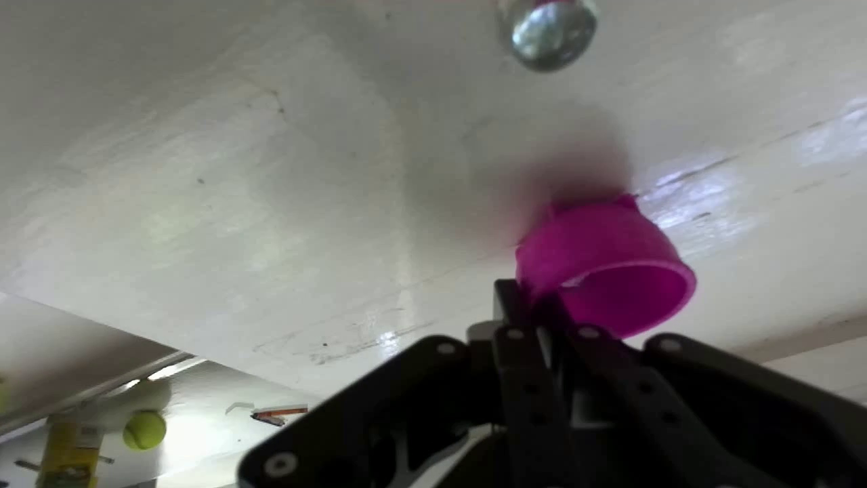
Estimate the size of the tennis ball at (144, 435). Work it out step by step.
True size ~ 5.9 cm
Edge pixels: (144, 411), (144, 450)
Size in pixels = 450 - 411 = 39 px
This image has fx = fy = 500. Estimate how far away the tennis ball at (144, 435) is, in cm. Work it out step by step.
Distance from the camera = focal length * true size / size in pixels = 500 * 5.9 / 39 = 75.6 cm
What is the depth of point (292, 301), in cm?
19.9
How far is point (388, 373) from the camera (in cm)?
11.0
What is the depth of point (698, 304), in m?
0.256
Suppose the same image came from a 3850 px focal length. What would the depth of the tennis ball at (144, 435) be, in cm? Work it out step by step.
Distance from the camera = focal length * true size / size in pixels = 3850 * 5.9 / 39 = 582.4 cm
